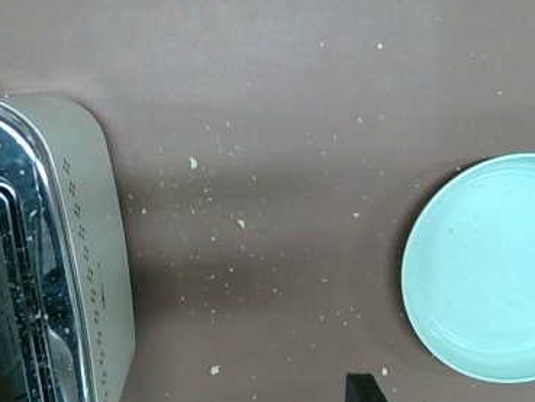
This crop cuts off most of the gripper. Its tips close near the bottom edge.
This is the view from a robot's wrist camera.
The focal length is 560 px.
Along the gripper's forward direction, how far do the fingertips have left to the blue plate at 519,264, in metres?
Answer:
0.319 metres.
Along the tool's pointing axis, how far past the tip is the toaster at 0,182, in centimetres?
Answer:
12.8 centimetres.
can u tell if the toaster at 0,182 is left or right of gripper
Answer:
Left.
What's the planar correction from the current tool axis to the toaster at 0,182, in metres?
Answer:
Left by 0.101 metres; up by 0.047 metres.
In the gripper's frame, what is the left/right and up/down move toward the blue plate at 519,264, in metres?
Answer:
Right by 0.274 metres; down by 0.045 metres.
